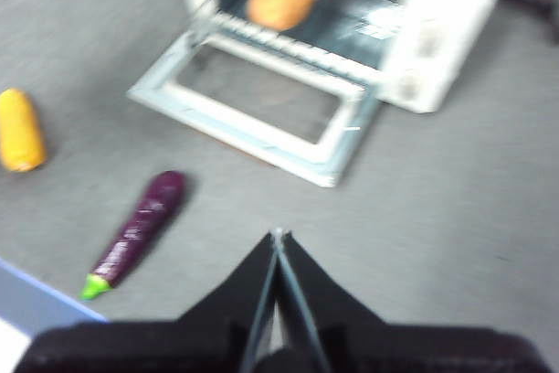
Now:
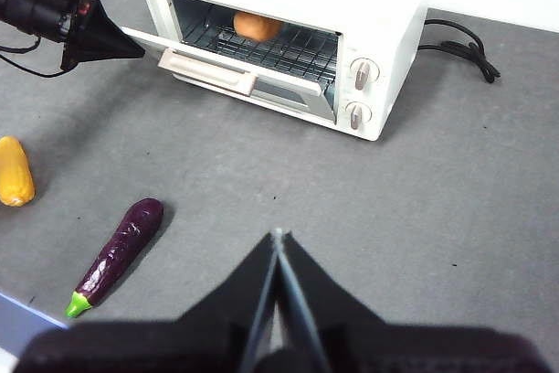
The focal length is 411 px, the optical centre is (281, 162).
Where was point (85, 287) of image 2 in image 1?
[100, 270]
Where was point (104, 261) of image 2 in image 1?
[121, 241]
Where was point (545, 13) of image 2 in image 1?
out of view
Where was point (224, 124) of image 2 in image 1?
[252, 84]
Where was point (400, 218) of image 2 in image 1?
[450, 206]
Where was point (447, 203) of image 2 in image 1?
[504, 190]
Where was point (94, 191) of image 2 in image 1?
[109, 157]
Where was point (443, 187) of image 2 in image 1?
[501, 171]
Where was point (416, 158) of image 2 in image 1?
[471, 135]
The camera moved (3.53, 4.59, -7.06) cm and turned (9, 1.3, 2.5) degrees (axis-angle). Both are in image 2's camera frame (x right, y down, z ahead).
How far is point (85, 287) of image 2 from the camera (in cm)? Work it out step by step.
In image 1: (100, 270)
Lens distortion: small
Without the rotation = (100, 270) rotated by (-9, -1.3, -2.5) degrees = (84, 353)
Shift in y = 353 − 287 = 66 px
Pixels from centre = 353 − 162 = 191 px
Depth = (focal length × move down − pixels from centre × move ahead) / shift = (411 × 4.59 − 191 × (-7.06)) / 66 = (1886.49 − (-1348.46)) / 66 = 3234.95 / 66 = 49.0 cm
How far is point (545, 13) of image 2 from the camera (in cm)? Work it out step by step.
In image 1: out of view, so can't triangulate
Estimated depth ≈ 76.1 cm
